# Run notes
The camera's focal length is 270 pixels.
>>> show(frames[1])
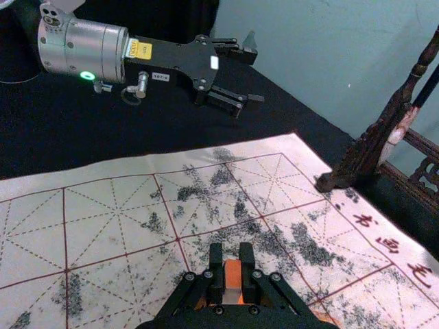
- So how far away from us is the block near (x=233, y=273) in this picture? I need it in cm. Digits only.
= 14.2
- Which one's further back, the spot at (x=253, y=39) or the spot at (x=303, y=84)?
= spot at (x=253, y=39)
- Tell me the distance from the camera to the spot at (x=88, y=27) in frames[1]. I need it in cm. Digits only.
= 25.4
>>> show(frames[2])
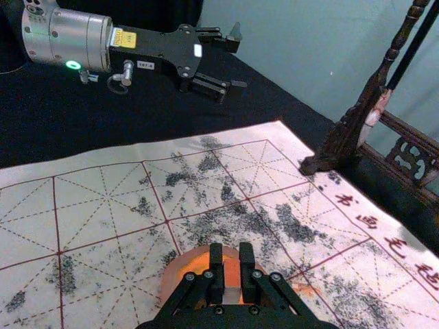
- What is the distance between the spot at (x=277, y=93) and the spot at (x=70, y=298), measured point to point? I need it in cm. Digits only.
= 49.6
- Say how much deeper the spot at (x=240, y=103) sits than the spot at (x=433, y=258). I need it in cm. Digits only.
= 22.9
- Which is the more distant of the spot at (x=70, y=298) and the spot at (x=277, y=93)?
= spot at (x=277, y=93)
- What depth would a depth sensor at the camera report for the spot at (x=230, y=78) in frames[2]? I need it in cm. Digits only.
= 59.5
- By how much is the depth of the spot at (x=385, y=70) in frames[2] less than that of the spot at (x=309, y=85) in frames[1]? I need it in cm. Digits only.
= 25.2
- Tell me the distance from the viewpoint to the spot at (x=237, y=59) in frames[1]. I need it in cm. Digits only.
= 32.6
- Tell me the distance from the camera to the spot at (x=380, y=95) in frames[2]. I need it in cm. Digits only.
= 28.6
